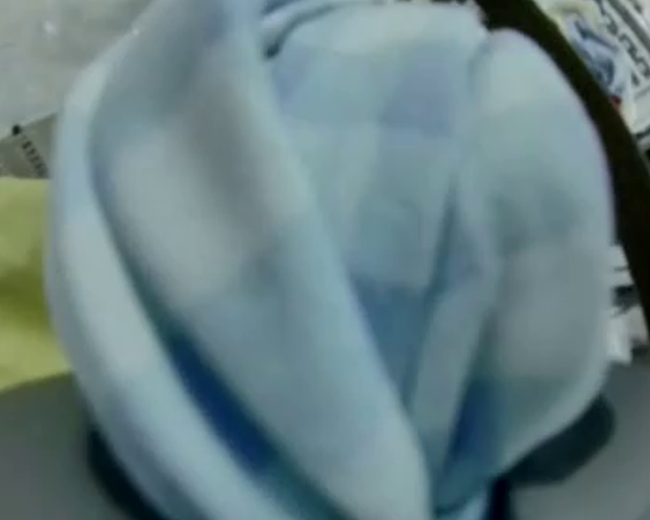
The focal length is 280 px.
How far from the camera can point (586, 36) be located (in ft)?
0.710

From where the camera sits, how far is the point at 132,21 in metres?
0.567

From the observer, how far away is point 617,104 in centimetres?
20.2

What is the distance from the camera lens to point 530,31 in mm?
224

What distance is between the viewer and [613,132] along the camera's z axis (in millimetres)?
199

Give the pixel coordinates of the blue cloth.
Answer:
(340, 259)
